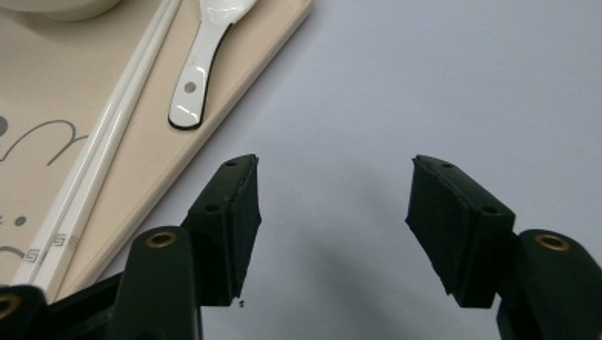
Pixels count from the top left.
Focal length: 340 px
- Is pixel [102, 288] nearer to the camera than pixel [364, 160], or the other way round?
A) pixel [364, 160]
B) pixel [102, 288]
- B)
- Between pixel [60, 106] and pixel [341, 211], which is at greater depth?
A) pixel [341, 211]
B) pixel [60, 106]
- B)
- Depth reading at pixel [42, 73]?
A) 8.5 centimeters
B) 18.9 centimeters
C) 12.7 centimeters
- B)
